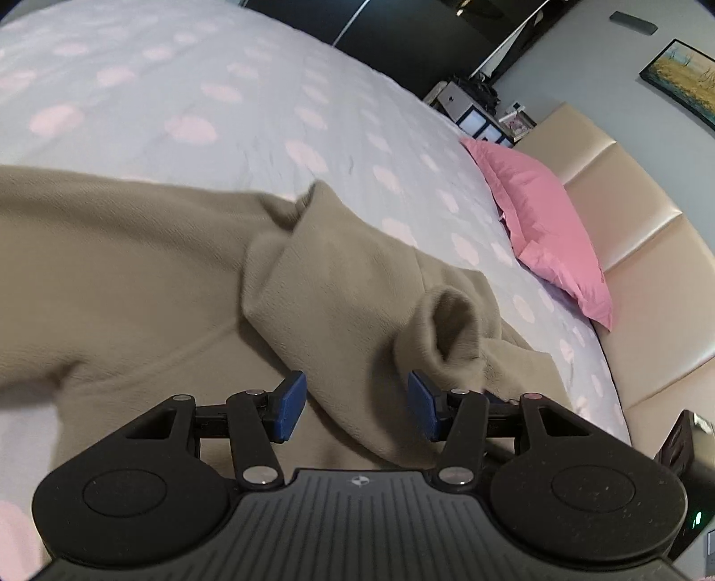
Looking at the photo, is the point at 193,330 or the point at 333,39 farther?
the point at 333,39

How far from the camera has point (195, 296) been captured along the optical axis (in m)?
0.218

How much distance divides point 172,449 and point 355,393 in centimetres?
17.6

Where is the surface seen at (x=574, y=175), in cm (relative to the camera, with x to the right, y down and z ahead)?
(90.0, -51.8, 113.3)

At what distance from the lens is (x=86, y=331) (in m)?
0.142

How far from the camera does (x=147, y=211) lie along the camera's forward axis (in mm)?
204

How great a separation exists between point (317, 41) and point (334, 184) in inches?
38.93

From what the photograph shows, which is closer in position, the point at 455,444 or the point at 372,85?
the point at 455,444

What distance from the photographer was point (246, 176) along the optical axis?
34.3 cm

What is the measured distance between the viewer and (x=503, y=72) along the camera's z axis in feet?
5.981

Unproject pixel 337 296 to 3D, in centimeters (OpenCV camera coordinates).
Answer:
(-1.8, -0.1, 24.2)

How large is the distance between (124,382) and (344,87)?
868 mm

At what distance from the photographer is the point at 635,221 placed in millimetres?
857

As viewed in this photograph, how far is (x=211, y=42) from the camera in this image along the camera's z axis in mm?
507

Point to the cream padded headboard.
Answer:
[635,215]

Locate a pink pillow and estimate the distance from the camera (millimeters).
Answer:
(550, 233), 803 millimeters

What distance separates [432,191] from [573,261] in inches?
18.63

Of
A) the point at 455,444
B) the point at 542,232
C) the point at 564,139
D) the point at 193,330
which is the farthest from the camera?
the point at 564,139

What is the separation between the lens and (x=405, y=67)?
180.2 cm
